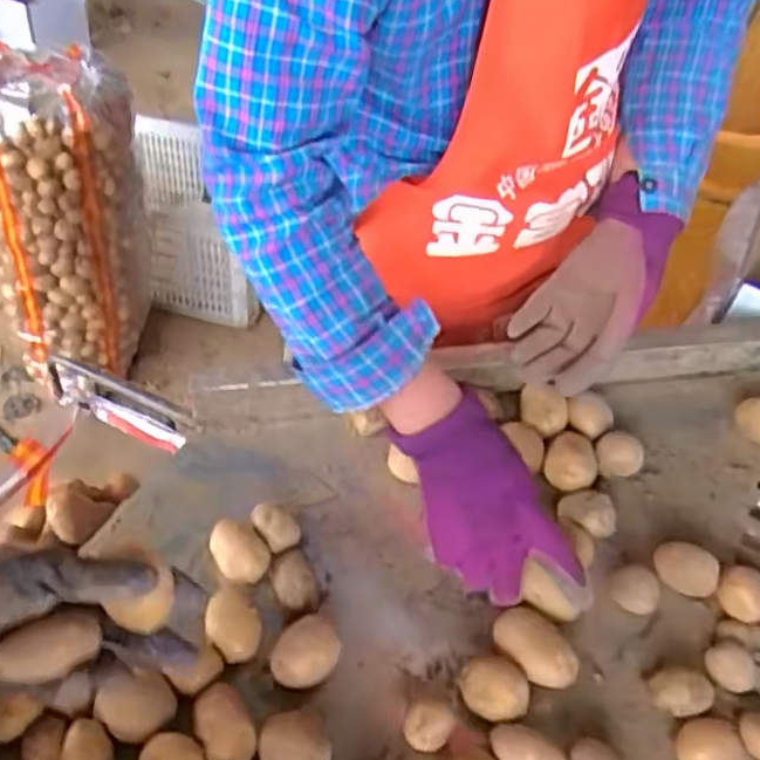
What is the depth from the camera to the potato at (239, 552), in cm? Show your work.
Edge pixels: (239, 521), (239, 585)
Physical span parallel to the image plane ≈ 5.0 cm
Span in the image = 585 - 521 = 64 px
Focal length ≈ 770 px
Distance from the camera = focal length × physical span / span in the image = 770 × 5.0 / 64 = 60.2 cm
